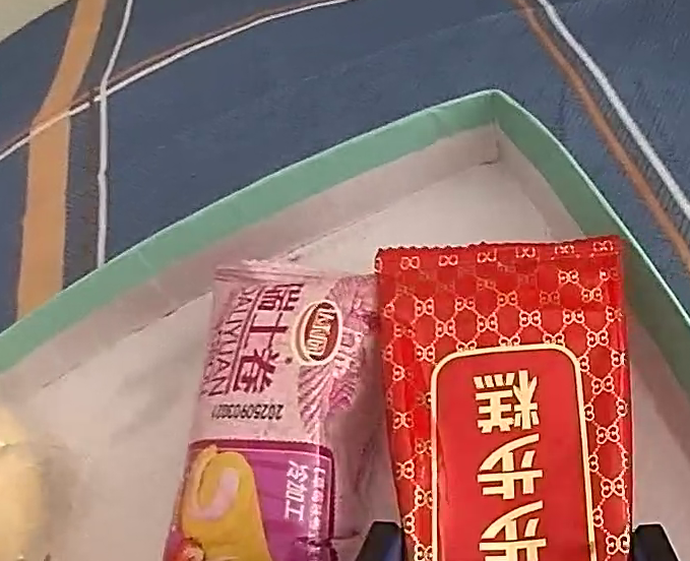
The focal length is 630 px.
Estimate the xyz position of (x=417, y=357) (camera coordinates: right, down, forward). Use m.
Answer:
(0.015, 0.016, 0.130)

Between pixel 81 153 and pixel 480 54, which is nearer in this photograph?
pixel 480 54

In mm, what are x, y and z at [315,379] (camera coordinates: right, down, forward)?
(-7, 21, 136)

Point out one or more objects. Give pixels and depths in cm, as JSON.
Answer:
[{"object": "pink pack", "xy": [263, 451], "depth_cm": 13.0}, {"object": "red pack", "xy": [509, 461], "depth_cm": 11.4}]

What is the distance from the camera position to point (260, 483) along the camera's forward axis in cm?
12.7

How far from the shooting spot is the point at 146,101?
279 millimetres

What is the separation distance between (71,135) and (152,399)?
0.16 m

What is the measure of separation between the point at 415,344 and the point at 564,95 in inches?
5.19

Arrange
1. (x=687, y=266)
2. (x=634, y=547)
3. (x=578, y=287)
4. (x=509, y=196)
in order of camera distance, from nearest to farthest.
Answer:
(x=634, y=547)
(x=578, y=287)
(x=687, y=266)
(x=509, y=196)

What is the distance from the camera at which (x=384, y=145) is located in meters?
0.19

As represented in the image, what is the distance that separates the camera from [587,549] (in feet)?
0.33

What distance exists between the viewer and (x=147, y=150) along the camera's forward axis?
25.9 centimetres

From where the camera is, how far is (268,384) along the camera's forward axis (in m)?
0.14

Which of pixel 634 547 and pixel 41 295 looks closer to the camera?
pixel 634 547

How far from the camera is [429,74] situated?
23.4cm

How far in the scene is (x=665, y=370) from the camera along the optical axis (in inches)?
5.86

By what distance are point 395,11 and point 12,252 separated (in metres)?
0.20

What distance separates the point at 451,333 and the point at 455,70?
5.51 inches
